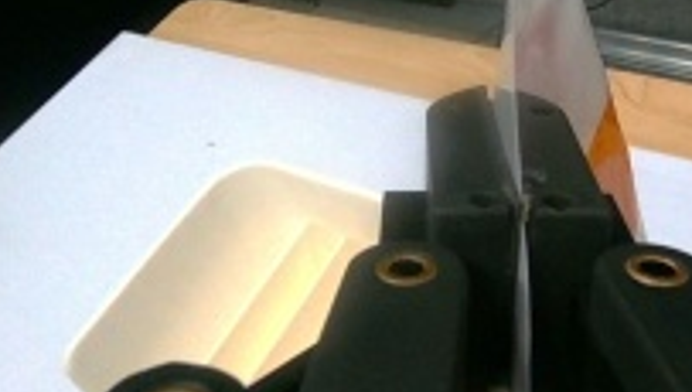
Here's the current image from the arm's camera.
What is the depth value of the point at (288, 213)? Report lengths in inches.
Roughly 14.7 in.
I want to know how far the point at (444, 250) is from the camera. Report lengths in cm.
Roughly 7.7 cm.
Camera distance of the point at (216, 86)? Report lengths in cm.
Roughly 57.2 cm.
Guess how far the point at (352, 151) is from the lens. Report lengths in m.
Roughly 0.481 m.
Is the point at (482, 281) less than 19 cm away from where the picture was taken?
Yes.
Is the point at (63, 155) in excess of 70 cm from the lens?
No.
